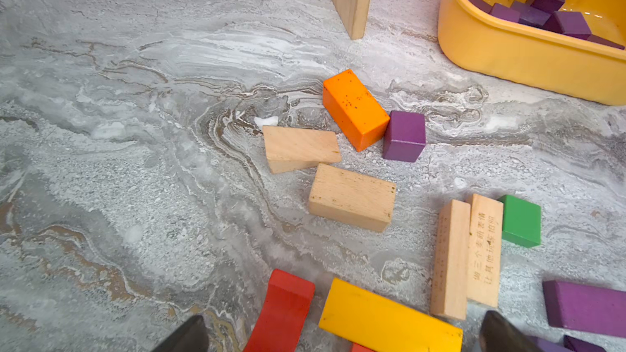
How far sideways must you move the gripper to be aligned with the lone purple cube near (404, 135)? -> Should be 4.7 cm to the right.
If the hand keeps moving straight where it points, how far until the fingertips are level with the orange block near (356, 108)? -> Looks like 16.4 cm.
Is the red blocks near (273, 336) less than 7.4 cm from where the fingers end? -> no
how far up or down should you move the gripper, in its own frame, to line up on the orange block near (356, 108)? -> Move 2.5 cm up.
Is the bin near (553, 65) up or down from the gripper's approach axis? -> To aim directly at the bin near (553, 65), the end effector must shift, in its own frame, up.
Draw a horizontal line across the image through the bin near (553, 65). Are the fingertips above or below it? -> The fingertips appear below the bin near (553, 65) in the image.
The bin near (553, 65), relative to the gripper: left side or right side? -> Looks like right.
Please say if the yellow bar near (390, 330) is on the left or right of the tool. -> Right, as far as I can tell.
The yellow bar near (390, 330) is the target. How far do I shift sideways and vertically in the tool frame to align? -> It's 2.9 cm to the right and 7.9 cm down in the gripper's frame.
